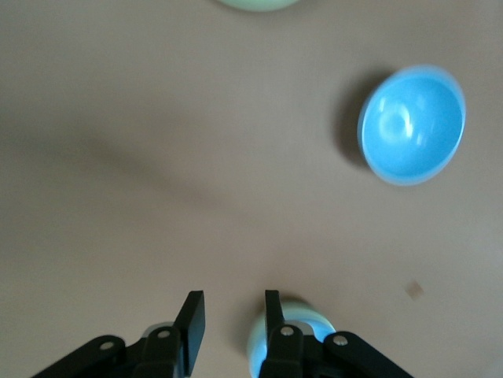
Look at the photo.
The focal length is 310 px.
- Sideways adjustment for the blue bowl at (411, 124), in centimetres? A rough figure will do. Just the number. Positive means left.
= -22
- Distance the end effector must still advance to draw even with the blue bowl at (411, 124), in centimetres? A rough figure will do. Just the number.
= 26
- Am I supposed to move up or down in my camera frame to point at the blue bowl at (411, 124)?
= up
